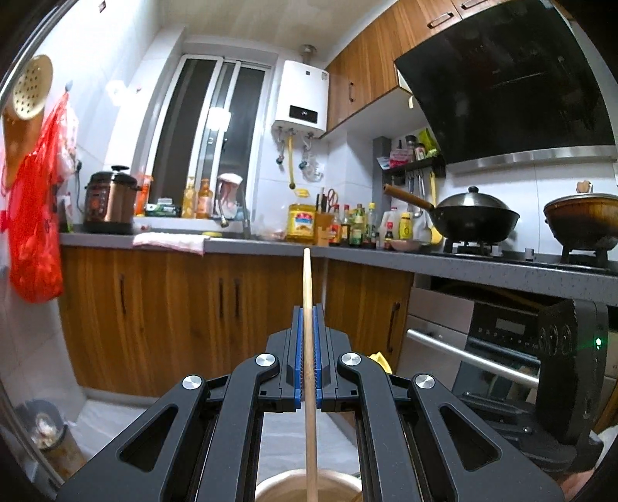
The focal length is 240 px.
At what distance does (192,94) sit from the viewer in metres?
1.292

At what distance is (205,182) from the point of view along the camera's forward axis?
1382 mm

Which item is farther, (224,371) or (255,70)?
(255,70)

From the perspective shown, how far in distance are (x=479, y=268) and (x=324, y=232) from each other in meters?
1.052

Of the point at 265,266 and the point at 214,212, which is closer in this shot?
the point at 265,266

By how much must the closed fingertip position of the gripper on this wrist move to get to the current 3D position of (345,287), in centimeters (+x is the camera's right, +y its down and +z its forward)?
(13.4, 8.1, 74.1)

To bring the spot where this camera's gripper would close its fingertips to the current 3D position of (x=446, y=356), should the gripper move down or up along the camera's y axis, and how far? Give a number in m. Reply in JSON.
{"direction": "down", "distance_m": 0.200}

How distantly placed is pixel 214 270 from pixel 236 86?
1.487m

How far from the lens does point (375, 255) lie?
686 mm

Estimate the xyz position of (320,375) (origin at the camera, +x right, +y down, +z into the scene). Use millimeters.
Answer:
(4, 42, 77)

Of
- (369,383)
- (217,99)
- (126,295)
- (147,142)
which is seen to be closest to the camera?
(369,383)

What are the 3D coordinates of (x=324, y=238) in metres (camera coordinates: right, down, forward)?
(0.085, -0.098, 1.385)

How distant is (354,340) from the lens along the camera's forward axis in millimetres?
802

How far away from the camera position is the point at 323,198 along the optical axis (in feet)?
4.614

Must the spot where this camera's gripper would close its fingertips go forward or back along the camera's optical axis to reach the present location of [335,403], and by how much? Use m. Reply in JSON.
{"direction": "back", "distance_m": 0.064}

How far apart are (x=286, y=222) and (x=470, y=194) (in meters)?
1.045

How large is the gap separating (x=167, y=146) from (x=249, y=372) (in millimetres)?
1718

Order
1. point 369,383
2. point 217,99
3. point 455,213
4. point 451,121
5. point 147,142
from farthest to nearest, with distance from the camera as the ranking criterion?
point 217,99
point 147,142
point 451,121
point 455,213
point 369,383

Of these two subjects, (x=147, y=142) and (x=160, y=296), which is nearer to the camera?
(x=160, y=296)

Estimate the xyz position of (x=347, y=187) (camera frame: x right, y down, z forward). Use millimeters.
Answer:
(227, -409, 1381)

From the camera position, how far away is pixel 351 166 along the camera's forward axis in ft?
4.563

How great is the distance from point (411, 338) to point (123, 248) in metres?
0.964

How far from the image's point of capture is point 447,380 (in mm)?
435

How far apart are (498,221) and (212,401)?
788 mm

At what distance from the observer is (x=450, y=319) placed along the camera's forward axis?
462mm

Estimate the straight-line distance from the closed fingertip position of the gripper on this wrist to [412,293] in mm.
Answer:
528

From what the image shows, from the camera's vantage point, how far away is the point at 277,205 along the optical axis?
146.1 cm
